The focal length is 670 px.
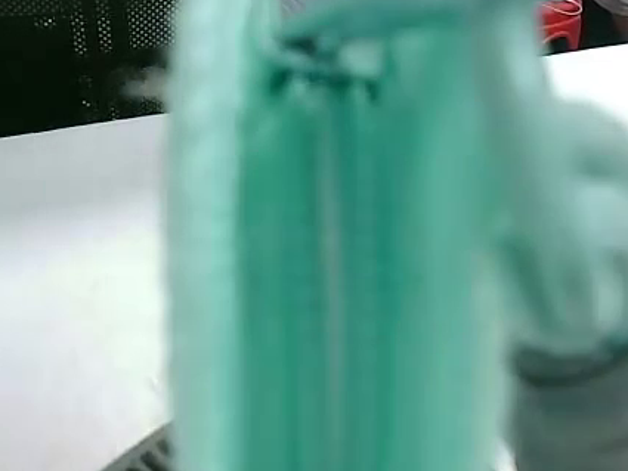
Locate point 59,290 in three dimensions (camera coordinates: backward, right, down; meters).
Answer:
(-0.324, -0.126, 0.027)

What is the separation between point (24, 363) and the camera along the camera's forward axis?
0.286m

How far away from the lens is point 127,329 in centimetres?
30.6

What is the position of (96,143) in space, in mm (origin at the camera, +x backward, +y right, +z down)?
(-430, -141, -59)

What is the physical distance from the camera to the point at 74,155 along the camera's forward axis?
1.369 ft

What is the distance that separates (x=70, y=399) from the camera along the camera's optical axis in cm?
27.3

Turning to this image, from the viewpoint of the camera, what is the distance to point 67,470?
0.810 ft

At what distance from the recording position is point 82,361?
290 mm

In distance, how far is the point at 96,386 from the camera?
0.917 ft

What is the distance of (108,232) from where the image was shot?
36.1cm

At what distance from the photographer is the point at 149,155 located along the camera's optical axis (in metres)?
0.424

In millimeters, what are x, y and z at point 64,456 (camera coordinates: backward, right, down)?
(-252, -97, 86)
